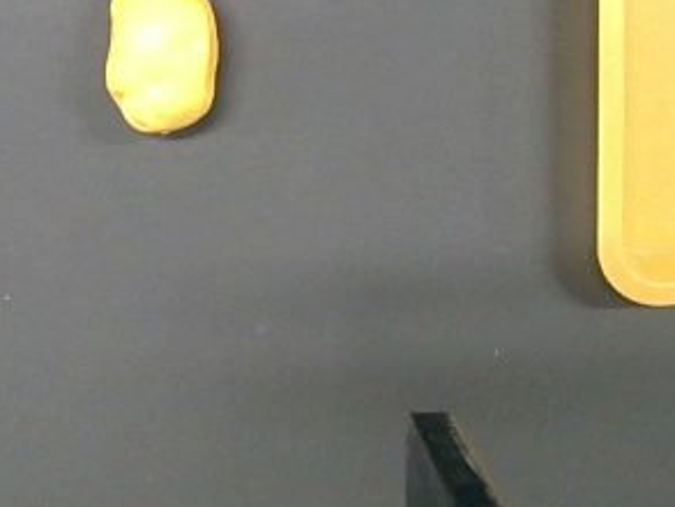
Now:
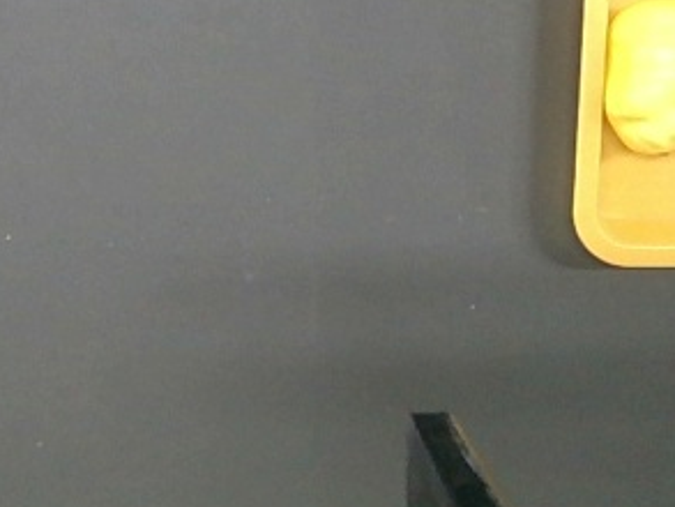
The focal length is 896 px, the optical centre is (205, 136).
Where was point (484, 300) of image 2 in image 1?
[508, 344]
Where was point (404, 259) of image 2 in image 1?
[422, 304]
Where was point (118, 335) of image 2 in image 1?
[127, 395]
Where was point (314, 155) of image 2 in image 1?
[324, 200]
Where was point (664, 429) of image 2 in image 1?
out of view
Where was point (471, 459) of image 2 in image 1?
on the gripper
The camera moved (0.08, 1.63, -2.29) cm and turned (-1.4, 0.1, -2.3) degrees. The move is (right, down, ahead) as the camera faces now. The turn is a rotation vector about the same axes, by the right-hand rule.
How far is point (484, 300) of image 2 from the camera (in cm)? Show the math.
Same point in image 1: (508, 344)
Lens distortion: small
Without the rotation = (508, 344) rotated by (1.4, -0.1, 2.3) degrees = (496, 333)
Disparity in y = 333 - 300 = 33 px
Pixels from centre = 333 - 136 = 197 px
Depth = (focal length * move down - pixels from centre * move ahead) / disparity = (896 * 1.63 - 197 * (-2.29)) / 33 = (1460.48 - (-451.13)) / 33 = 1911.61 / 33 = 57.9 cm
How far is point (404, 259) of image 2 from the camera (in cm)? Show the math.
Same point in image 1: (422, 304)
Lens distortion: small
Without the rotation = (422, 304) rotated by (1.4, -0.1, 2.3) degrees = (413, 290)
Disparity in y = 290 - 259 = 31 px
Pixels from centre = 290 - 136 = 154 px
Depth = (focal length * move down - pixels from centre * move ahead) / disparity = (896 * 1.63 - 154 * (-2.29)) / 31 = (1460.48 - (-352.66)) / 31 = 1813.14 / 31 = 58.5 cm
